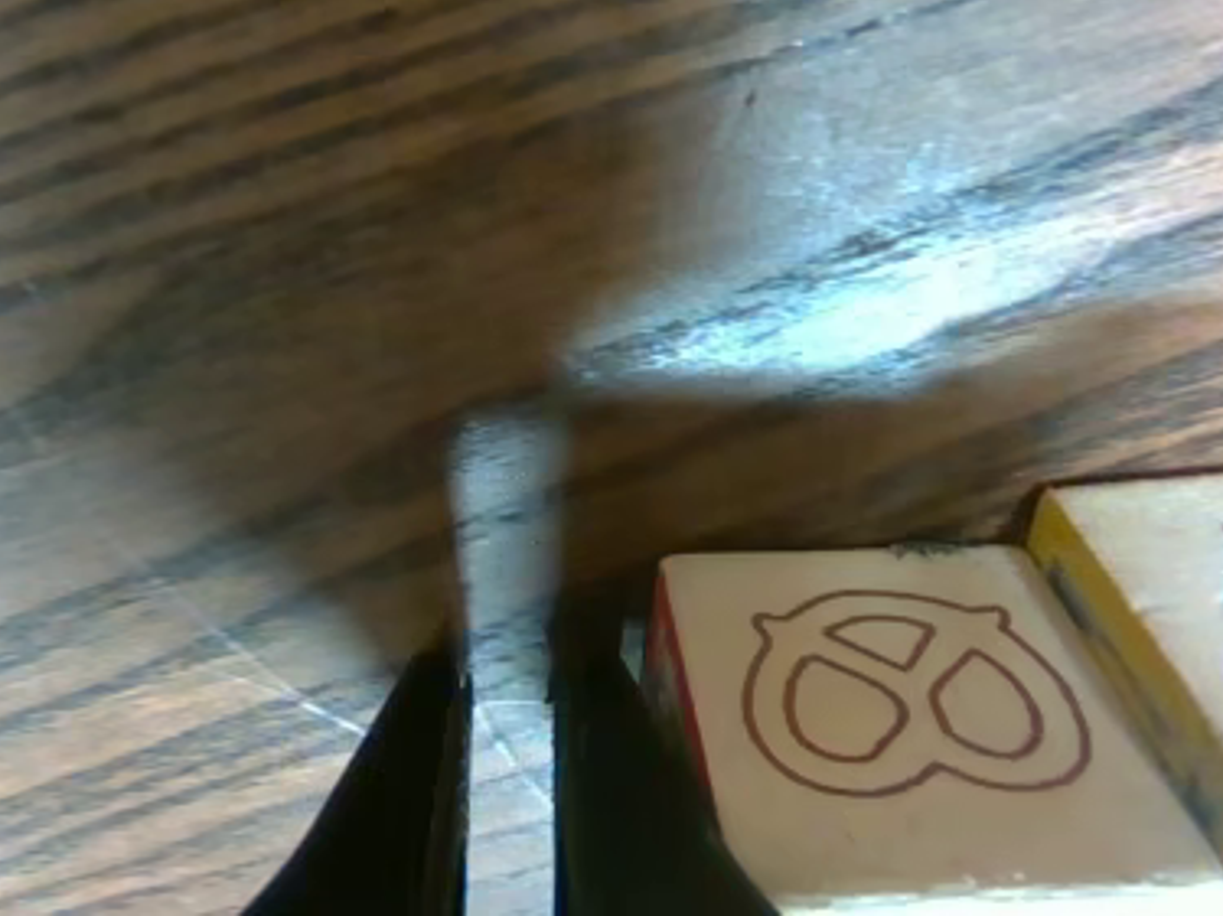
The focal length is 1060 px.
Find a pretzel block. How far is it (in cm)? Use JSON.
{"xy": [875, 686], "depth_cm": 7.5}
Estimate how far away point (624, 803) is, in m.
0.066
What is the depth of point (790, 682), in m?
0.076
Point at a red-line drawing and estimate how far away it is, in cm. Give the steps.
Location: (963, 634)
Endpoints: (745, 694), (1074, 694)
Apparent size = 1074 - 745 = 329 px
Physical size ~ 2.3 cm
Depth = focal length * physical size / apparent size = 1060 * 2.3 / 329 = 7.4 cm
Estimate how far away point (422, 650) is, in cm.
9.3
